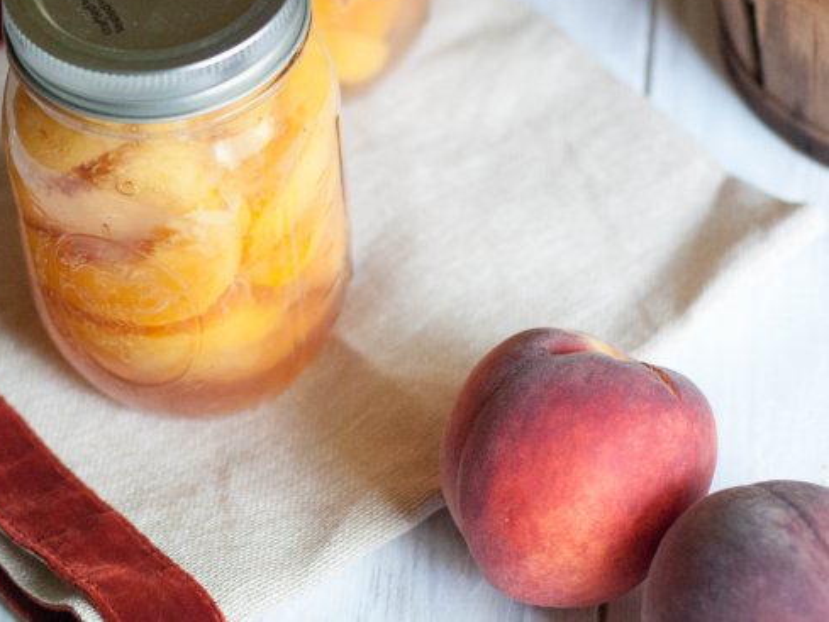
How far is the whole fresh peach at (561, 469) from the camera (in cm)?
58.7
